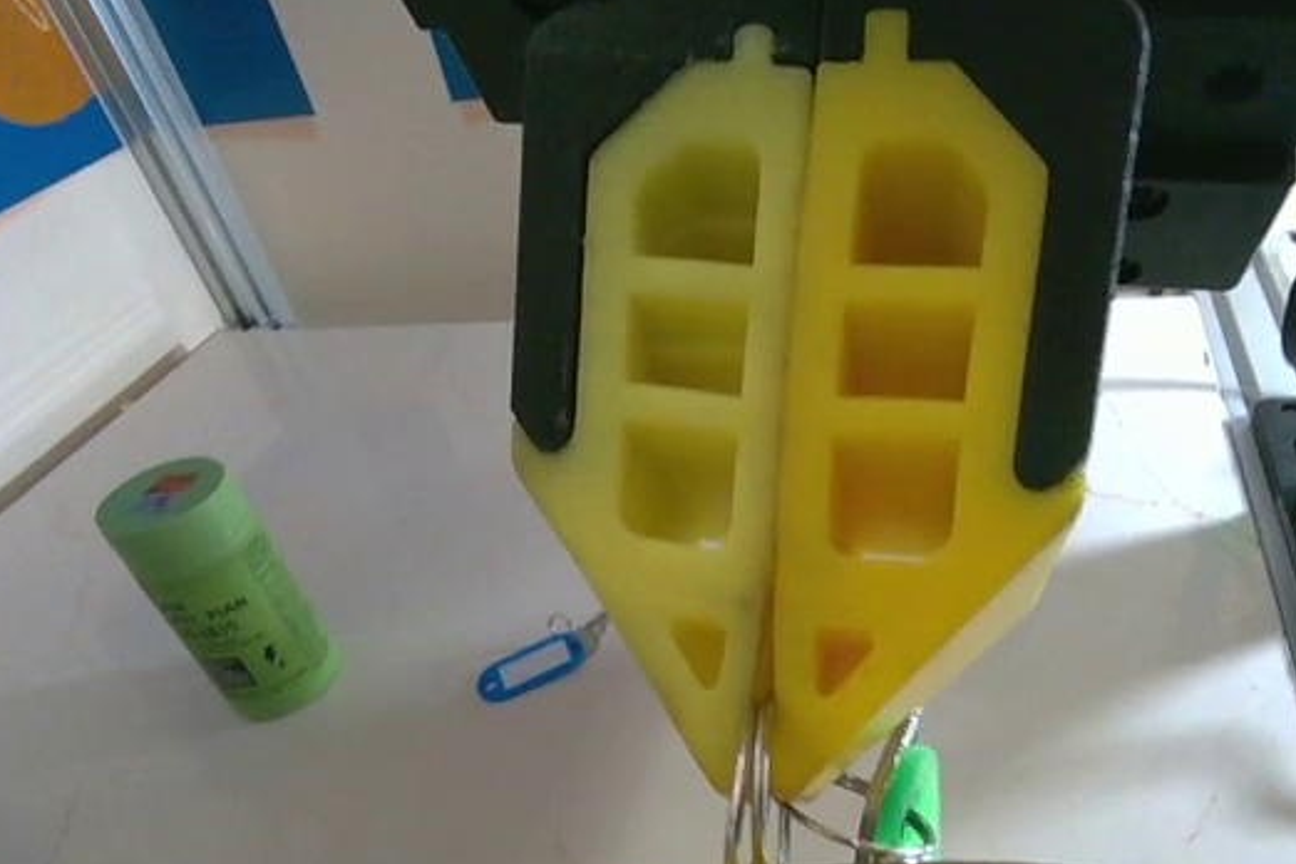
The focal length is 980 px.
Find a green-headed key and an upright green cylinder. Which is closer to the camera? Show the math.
Green-headed key: pixel (907, 795), depth ≈ 10.9 cm
Upright green cylinder: pixel (219, 589), depth ≈ 37.9 cm
Depths: 10.9 < 37.9
Answer: green-headed key
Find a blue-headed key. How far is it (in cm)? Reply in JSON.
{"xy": [530, 666], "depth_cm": 42.4}
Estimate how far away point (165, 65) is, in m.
0.700
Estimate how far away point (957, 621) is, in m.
0.082
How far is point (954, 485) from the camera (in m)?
0.083
